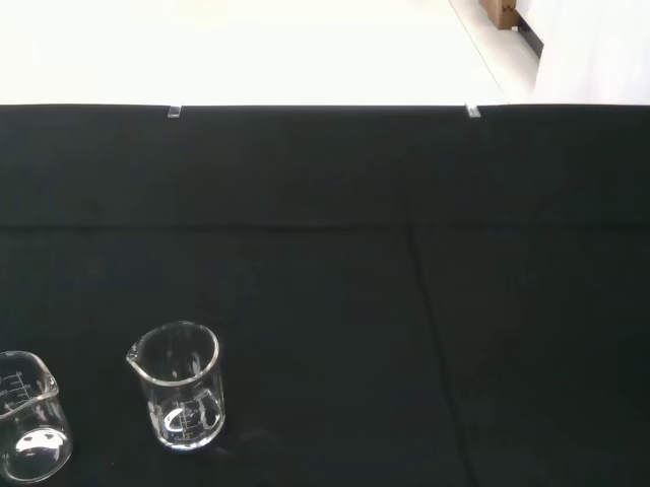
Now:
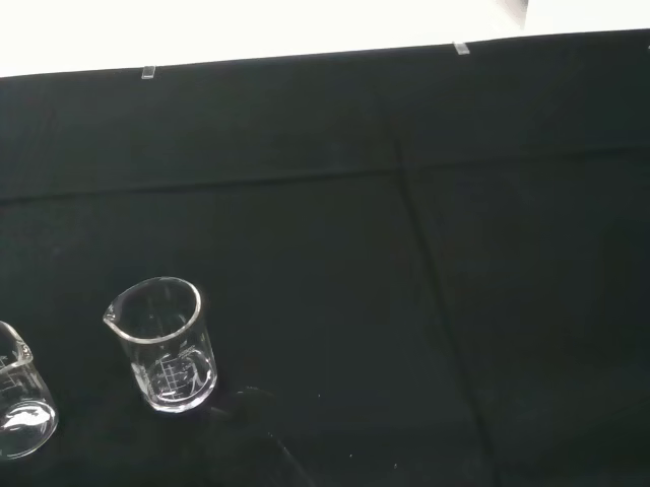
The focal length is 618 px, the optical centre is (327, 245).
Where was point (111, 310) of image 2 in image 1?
[134, 350]
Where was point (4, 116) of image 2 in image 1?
[33, 143]
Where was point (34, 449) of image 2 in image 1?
[47, 476]
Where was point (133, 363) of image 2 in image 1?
[150, 401]
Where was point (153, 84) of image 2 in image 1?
[178, 123]
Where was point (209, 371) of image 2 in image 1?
[218, 413]
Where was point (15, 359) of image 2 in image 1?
[40, 390]
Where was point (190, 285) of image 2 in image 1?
[210, 332]
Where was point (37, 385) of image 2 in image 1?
[55, 414]
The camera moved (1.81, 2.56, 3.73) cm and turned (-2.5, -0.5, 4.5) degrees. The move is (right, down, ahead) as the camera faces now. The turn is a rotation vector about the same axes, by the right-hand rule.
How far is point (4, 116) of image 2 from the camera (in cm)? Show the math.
Match in image 1: (33, 143)
Lens distortion: small
Corrected for the turn = (33, 143) rotated by (2.5, 0.5, -4.5) degrees = (29, 139)
Shift in x = 29 - 4 = 25 px
Pixels from centre = 29 - 327 = -298 px
Depth = (focal length × move right - pixels from centre × move ahead) / shift = (618 × 1.81 - (-298) × 3.73) / 25 = (1118.58 - (-1111.54)) / 25 = 2230.12 / 25 = 89.2 cm
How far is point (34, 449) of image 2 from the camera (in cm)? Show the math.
Match in image 1: (47, 476)
Lens distortion: small
Corrected for the turn = (47, 476) rotated by (2.5, 0.5, -4.5) degrees = (75, 465)
Shift in x = 75 - 34 = 41 px
Pixels from centre = 75 - 327 = -252 px
Depth = (focal length × move right - pixels from centre × move ahead) / shift = (618 × 1.81 - (-252) × 3.73) / 41 = (1118.58 - (-939.96)) / 41 = 2058.54 / 41 = 50.2 cm
